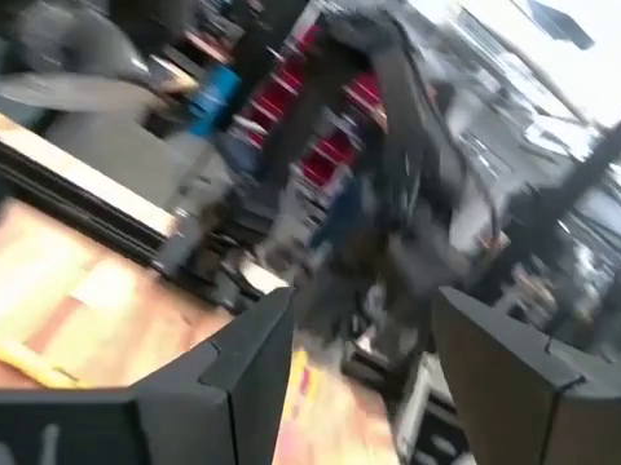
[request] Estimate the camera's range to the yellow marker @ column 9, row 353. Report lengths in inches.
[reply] 13.8
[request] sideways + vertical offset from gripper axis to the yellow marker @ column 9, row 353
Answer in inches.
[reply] 11.0 left, 6.2 down
